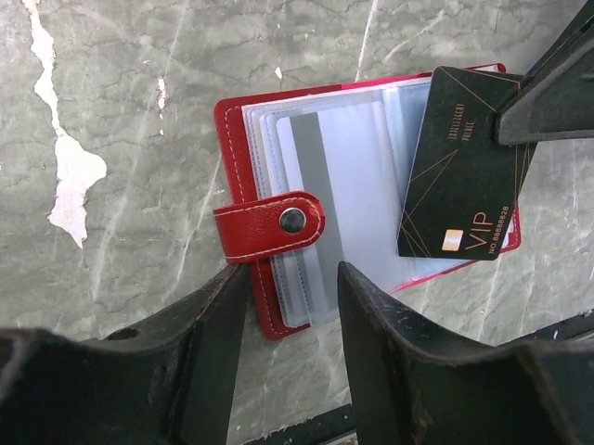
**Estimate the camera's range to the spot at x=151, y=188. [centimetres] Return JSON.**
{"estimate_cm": 13.8}

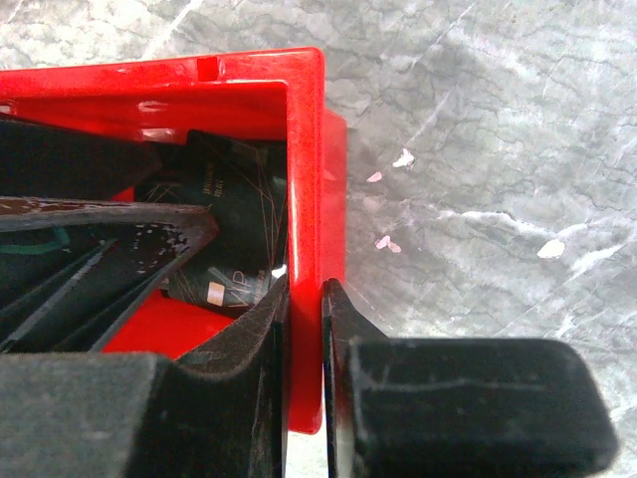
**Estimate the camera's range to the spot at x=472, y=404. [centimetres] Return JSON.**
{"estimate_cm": 3.1}

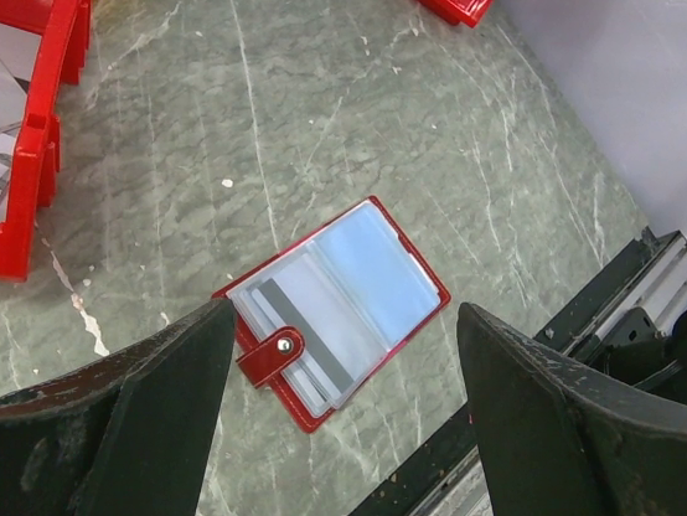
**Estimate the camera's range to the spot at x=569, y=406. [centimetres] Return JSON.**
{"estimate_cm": 7.5}

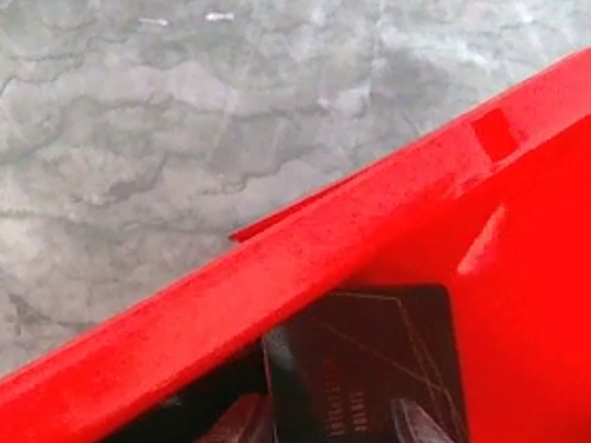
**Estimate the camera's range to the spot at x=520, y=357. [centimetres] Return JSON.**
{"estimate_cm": 16.8}

